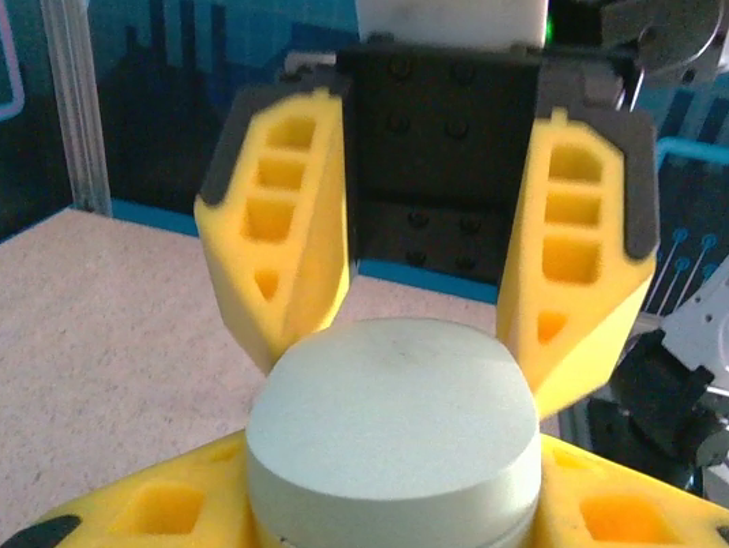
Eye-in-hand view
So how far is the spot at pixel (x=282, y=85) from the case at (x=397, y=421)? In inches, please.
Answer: Close to 3.7 in.
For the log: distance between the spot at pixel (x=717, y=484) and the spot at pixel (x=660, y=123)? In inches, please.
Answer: Close to 15.6 in.
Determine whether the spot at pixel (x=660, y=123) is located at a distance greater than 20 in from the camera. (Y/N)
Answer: Y
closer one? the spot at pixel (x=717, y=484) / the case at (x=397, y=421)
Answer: The case at (x=397, y=421) is nearer.
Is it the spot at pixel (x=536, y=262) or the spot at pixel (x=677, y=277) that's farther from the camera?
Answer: The spot at pixel (x=677, y=277) is deeper.
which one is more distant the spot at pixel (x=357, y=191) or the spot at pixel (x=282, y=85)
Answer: I think the spot at pixel (x=357, y=191).
